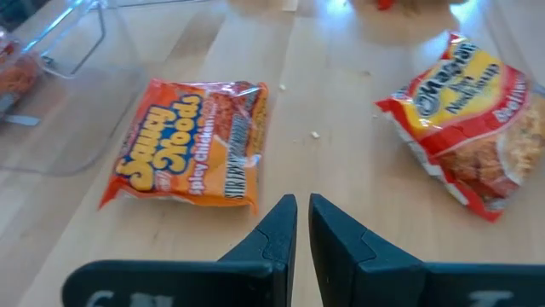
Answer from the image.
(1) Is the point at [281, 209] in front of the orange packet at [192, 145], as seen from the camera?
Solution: yep
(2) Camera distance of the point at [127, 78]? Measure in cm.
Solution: 31.1 centimeters
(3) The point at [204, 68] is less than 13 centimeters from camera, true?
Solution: nope
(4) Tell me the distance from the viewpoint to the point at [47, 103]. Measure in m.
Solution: 0.295 meters
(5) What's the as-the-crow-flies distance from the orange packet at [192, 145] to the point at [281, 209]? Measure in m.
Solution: 0.133 meters
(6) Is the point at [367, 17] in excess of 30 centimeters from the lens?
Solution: yep
